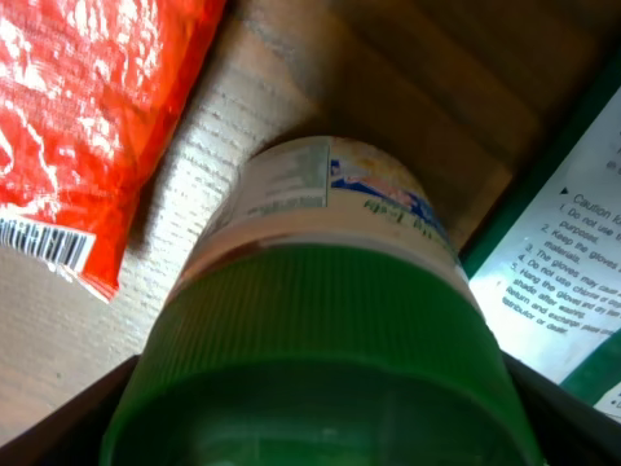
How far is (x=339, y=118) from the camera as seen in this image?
0.117 meters

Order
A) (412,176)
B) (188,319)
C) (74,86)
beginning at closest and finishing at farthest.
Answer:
(188,319), (74,86), (412,176)

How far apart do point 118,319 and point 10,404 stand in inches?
3.28

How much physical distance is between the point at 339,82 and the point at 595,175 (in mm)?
71

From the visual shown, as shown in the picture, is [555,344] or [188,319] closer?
[188,319]

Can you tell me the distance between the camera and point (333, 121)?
0.386 ft

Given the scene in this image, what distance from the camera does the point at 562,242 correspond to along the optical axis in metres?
0.119

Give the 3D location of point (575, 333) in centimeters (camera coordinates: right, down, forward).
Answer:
(8.2, 3.1, 13.1)

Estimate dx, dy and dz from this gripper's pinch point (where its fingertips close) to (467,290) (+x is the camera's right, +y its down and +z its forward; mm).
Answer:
(32, -24, -16)

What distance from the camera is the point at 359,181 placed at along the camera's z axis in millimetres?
91

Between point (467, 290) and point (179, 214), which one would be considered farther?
point (179, 214)

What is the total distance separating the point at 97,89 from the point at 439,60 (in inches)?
3.26

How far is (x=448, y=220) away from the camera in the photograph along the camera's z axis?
13.2 cm

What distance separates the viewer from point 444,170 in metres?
0.123

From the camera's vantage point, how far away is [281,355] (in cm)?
5.2

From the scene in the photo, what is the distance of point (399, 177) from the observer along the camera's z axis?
105 millimetres

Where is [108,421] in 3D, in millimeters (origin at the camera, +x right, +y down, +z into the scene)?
(-32, 30, 66)

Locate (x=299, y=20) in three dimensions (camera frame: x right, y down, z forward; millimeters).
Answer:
(-3, -54, 106)

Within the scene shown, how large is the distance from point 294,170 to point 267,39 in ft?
0.127

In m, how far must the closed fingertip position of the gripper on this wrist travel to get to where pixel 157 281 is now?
0.077

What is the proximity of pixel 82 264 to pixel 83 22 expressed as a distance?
0.066 meters

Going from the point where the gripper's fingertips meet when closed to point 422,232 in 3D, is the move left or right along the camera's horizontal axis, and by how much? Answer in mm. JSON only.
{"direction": "right", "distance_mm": 24}

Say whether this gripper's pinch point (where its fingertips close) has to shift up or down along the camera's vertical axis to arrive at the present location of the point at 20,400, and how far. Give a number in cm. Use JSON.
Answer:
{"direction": "down", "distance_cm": 4.2}

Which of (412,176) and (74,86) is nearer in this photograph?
(74,86)

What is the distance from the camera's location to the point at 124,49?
3.33 inches

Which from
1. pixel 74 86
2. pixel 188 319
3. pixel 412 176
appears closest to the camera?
pixel 188 319

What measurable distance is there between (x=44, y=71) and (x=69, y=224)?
0.127 feet
